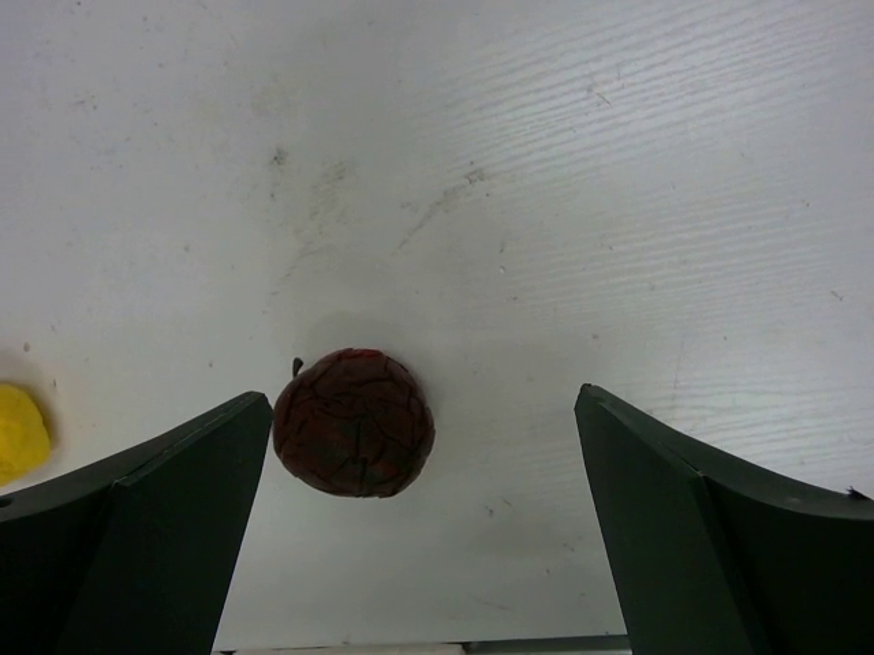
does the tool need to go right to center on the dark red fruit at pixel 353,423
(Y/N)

N.

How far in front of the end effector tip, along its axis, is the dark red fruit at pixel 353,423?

Approximately 30 millimeters.

